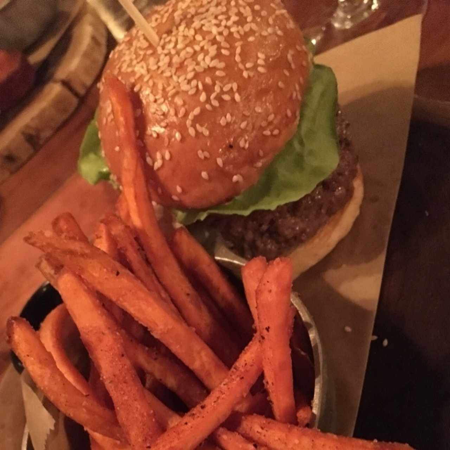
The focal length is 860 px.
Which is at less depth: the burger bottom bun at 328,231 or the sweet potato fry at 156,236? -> The sweet potato fry is closest.
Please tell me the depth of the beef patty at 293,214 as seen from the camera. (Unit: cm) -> I'd say 37.2 cm.
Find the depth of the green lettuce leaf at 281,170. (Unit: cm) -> Roughly 36.3 cm.
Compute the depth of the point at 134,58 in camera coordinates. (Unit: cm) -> The point at 134,58 sits about 36.0 cm away.
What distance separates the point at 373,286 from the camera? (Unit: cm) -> Roughly 37.7 cm from the viewpoint.
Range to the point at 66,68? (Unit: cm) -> Approximately 49.5 cm.
